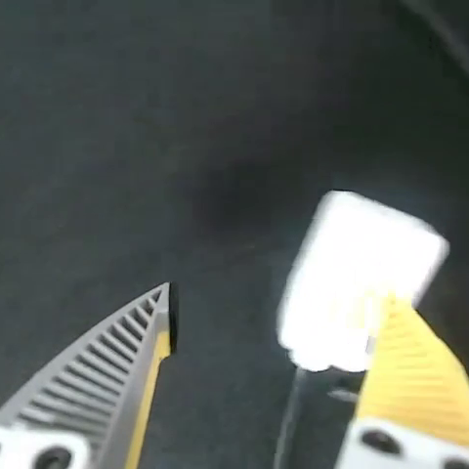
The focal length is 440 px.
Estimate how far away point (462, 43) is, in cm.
13.0
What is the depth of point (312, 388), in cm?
15.5
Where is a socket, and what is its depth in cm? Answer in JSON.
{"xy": [356, 274], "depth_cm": 13.5}
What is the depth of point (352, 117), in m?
0.14
